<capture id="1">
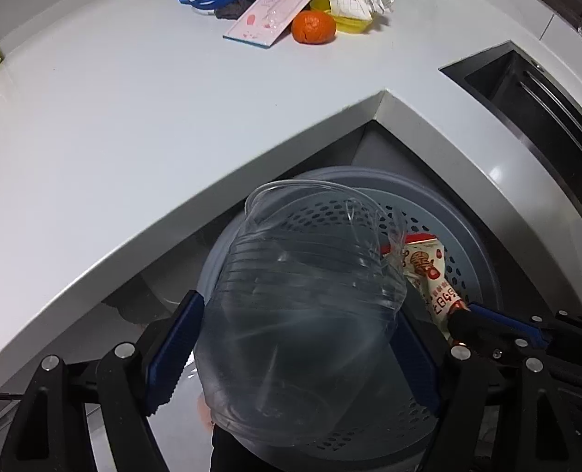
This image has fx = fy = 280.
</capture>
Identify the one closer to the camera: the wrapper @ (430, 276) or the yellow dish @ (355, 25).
the wrapper
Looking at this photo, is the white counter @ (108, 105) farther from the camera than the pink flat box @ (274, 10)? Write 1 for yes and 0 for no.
0
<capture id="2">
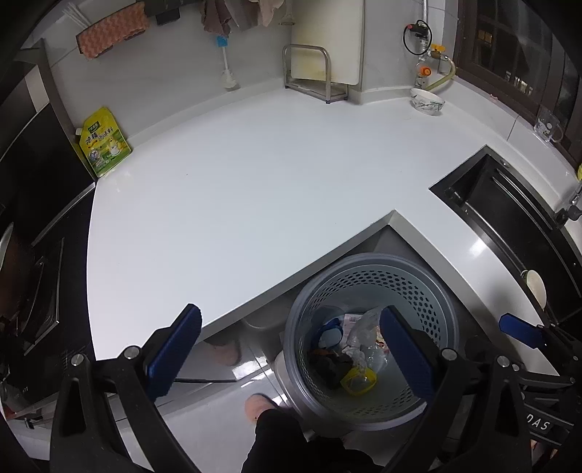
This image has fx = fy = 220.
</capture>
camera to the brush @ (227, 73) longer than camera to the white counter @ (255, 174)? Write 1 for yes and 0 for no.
1
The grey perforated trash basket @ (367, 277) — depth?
0.367 metres
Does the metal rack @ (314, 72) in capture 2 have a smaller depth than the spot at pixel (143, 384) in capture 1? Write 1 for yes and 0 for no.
0
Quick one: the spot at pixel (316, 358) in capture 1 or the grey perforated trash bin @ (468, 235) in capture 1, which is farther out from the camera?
the grey perforated trash bin @ (468, 235) in capture 1
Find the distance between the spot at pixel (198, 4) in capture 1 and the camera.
0.226 metres
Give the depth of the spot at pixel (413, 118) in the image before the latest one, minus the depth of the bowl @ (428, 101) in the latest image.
-0.259 metres
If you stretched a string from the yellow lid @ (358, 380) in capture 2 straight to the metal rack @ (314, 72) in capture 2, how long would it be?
0.778 metres
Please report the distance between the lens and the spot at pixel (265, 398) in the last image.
0.781 metres
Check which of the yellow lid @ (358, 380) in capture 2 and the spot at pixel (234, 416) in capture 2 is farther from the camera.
the spot at pixel (234, 416) in capture 2
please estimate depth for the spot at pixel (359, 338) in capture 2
0.467 metres
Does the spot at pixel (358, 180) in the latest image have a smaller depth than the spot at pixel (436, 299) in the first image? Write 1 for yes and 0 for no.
0
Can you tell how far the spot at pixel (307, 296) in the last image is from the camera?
0.301 metres
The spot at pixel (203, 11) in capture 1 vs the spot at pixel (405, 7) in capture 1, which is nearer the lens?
the spot at pixel (203, 11) in capture 1
